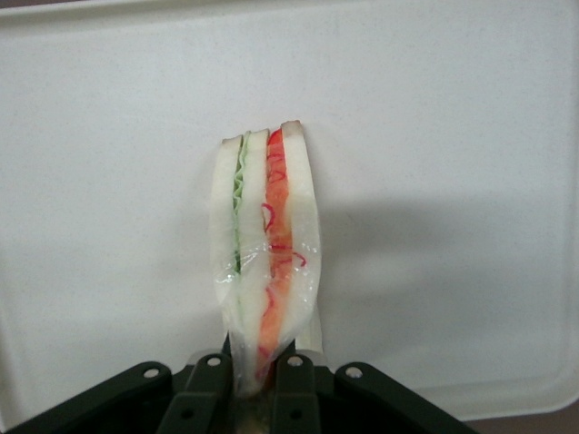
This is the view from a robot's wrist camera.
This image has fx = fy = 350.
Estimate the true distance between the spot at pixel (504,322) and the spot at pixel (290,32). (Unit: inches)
~8.6 in

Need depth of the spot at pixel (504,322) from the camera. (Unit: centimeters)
Somewhere near 22.2 cm.

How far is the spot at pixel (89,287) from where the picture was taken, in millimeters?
217 mm.

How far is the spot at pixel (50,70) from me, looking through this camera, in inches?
Close to 7.7 in.

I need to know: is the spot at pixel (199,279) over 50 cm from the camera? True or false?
false

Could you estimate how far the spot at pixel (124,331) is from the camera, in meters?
0.223 m, roughly.

